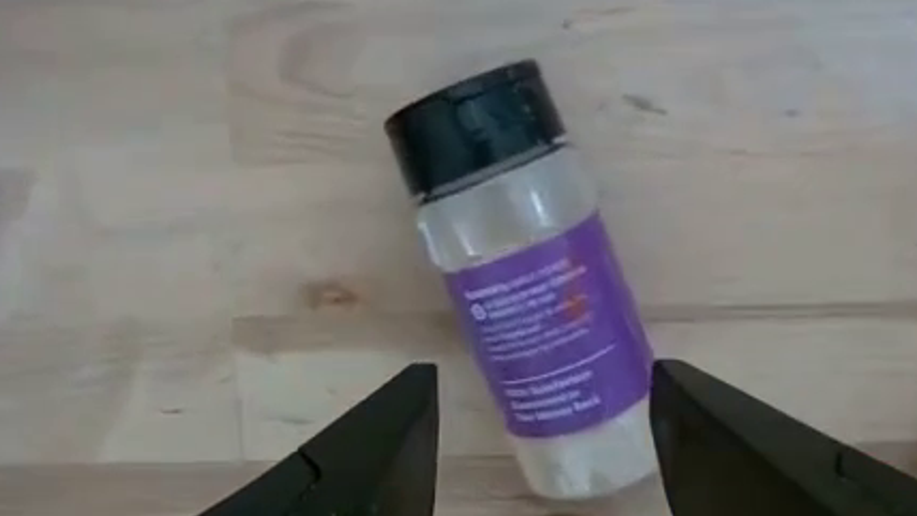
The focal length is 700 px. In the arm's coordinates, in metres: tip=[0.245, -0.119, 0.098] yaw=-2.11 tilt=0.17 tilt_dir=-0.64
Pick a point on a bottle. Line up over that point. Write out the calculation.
Bottle: pixel (519, 247)
Where the gripper would land: (512, 291)
Gap right in the image ≈ 0.002 m
Gap up in the image ≈ 0.010 m
Image right, in the arm's axes = (cos(yaw), sin(yaw)) = (cos(-2.11), sin(-2.11)) = (-0.513, -0.858)
Image up, in the arm's axes = (-sin(yaw), cos(yaw)) = (0.858, -0.513)
Move = gap right × image right + gap up × image up = 0.002 × (-0.513, -0.858) + 0.010 × (0.858, -0.513) = (0.008, -0.007) m
New position = tip + move = (0.245, -0.119) + (0.008, -0.007) = (0.253, -0.126) m
Distance to move = √(0.008² + (-0.007)²) = 0.011 m
Lined up before the move (within 0.02 m)? 0.011 < 0.02, so yes
